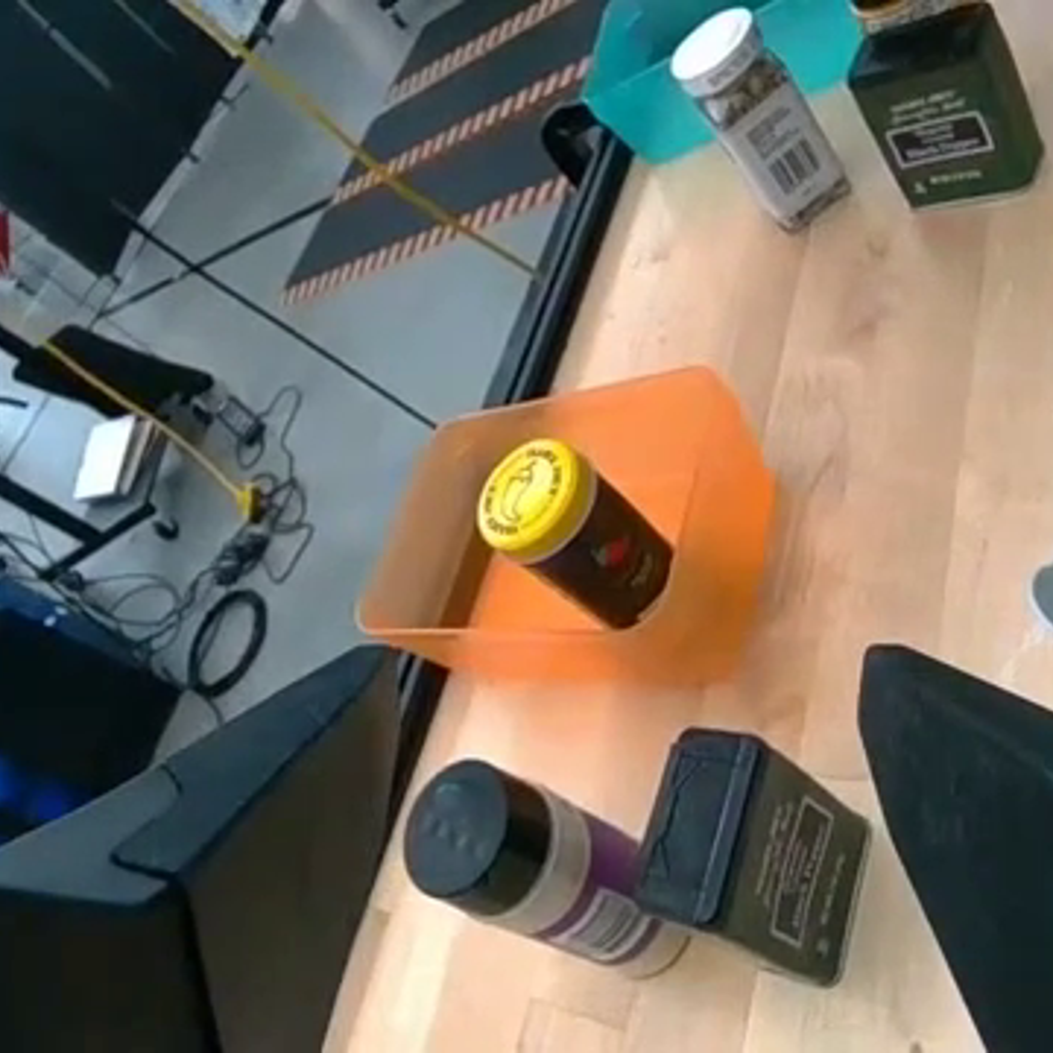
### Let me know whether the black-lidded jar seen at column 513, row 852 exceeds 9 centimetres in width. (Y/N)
N.

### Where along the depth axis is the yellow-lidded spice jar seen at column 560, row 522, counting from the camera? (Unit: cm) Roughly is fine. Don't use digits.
Thirty-five centimetres.

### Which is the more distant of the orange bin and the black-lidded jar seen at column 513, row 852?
The orange bin.

